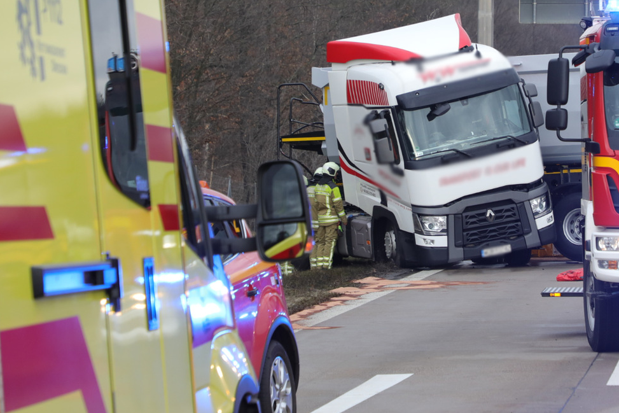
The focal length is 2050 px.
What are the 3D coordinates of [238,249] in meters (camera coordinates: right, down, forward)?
(-0.26, 0.16, 7.55)

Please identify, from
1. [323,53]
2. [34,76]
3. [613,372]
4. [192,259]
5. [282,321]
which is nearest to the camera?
[34,76]

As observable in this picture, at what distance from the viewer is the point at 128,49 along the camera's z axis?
18.8 feet

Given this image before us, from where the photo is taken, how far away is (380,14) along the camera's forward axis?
10.9m

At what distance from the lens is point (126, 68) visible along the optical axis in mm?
5701

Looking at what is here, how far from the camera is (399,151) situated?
7.46 metres

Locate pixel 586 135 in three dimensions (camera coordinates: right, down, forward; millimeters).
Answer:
(2655, -677, 19627)

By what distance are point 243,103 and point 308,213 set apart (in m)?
34.0

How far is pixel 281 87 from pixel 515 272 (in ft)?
23.0

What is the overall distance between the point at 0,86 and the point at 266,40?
24674 mm

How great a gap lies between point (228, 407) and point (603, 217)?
11538mm

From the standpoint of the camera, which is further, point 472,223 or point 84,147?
point 472,223

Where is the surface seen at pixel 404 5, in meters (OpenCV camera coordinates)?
(0.47, -0.99, 10.06)

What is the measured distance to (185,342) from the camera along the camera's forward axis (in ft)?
21.0

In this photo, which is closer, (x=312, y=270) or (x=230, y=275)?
(x=230, y=275)

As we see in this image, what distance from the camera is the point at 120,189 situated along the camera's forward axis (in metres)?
5.49

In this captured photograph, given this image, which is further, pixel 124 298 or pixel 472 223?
pixel 472 223

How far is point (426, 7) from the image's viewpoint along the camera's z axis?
929 centimetres

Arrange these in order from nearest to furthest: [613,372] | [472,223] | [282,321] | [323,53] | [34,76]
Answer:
[34,76] → [472,223] → [282,321] → [613,372] → [323,53]

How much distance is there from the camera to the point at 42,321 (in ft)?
14.9

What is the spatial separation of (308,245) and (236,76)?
28.4 meters

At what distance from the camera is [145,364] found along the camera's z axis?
5.67 metres

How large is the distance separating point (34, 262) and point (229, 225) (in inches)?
306
